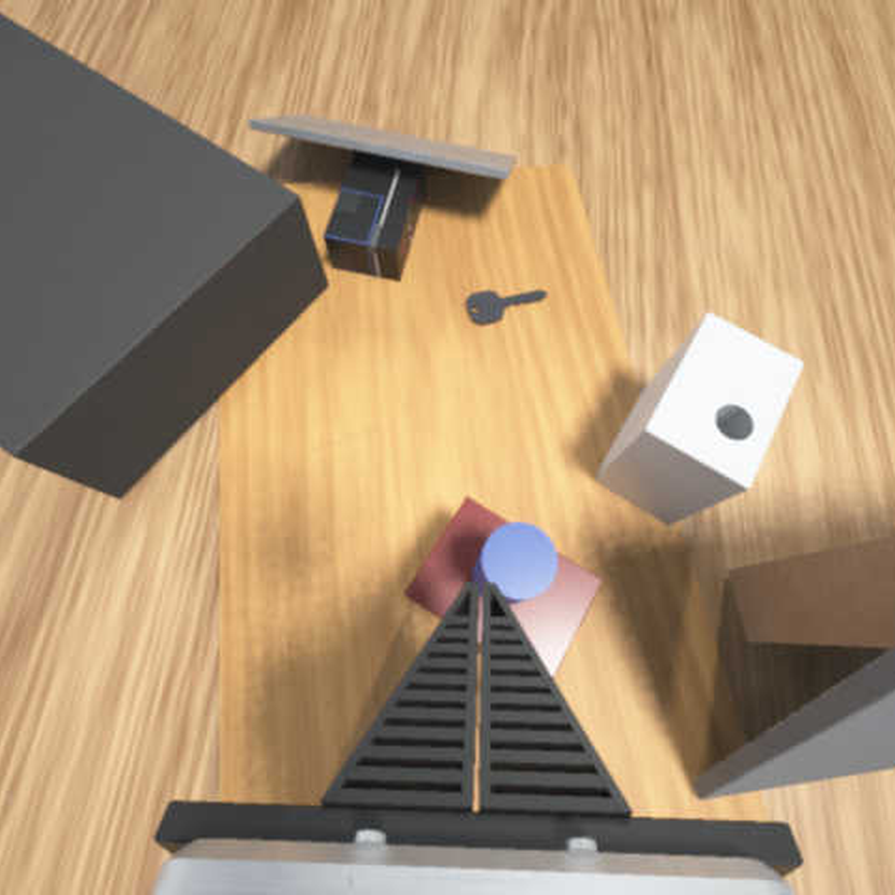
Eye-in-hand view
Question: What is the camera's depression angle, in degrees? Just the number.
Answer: 70

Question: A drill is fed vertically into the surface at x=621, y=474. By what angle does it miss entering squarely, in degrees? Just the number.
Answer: 90

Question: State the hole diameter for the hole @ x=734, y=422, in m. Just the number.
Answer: 0.016

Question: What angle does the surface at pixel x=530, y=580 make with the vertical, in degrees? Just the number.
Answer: 90

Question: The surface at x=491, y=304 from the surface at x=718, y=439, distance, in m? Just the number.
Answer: 0.154

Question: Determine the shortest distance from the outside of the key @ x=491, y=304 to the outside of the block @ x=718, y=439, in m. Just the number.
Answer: 0.080

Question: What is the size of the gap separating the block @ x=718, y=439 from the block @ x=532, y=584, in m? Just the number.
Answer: 0.055

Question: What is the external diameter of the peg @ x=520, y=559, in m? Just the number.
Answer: 0.023

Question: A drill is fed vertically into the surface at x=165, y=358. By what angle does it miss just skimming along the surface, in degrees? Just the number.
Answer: 0

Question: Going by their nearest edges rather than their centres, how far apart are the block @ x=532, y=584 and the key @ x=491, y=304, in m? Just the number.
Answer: 0.116

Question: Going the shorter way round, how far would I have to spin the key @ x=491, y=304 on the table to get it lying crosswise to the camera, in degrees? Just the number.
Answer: 16

